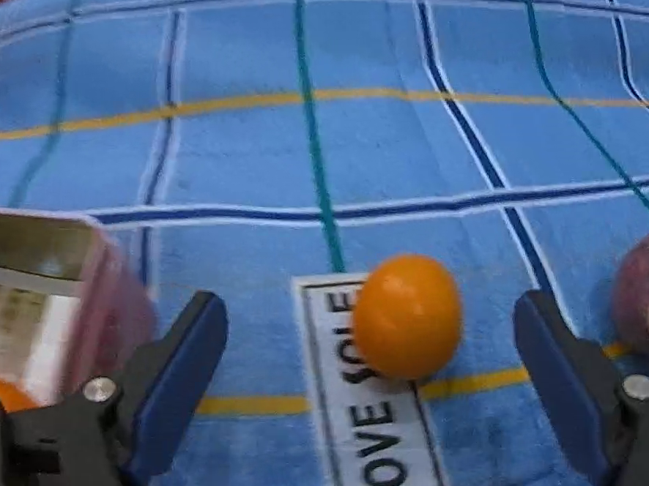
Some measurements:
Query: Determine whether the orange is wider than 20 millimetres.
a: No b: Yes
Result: b
